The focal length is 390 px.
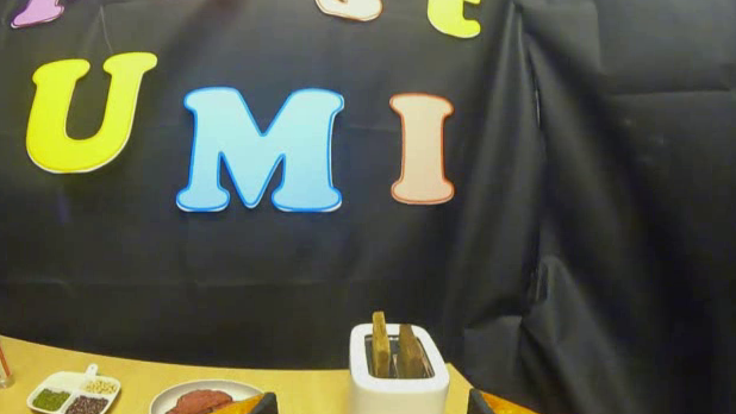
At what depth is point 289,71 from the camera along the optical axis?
2.786 ft

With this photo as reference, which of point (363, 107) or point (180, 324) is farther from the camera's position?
point (363, 107)

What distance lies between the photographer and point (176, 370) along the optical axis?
0.598 meters

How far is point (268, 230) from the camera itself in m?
0.793

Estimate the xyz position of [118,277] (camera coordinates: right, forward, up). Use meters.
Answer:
(-0.545, 0.682, -0.161)

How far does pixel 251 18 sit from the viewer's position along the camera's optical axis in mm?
825

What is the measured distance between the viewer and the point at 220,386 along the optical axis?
0.532 m

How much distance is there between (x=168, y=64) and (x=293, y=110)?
0.337 metres

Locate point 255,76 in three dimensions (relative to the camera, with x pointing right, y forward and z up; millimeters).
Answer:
(-263, 820, 353)

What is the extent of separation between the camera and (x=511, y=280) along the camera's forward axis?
0.941m

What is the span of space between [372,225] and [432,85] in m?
0.466

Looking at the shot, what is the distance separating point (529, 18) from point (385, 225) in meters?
0.981

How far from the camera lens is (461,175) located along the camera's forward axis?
96.5 centimetres

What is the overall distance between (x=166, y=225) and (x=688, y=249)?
3.637ft

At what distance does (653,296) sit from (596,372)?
25.0cm

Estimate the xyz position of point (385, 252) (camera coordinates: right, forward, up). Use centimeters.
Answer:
(4.0, 87.6, -12.1)

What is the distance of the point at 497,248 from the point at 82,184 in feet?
3.373

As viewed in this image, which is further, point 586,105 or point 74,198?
point 586,105

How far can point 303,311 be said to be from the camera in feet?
2.637

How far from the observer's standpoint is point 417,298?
0.900 metres
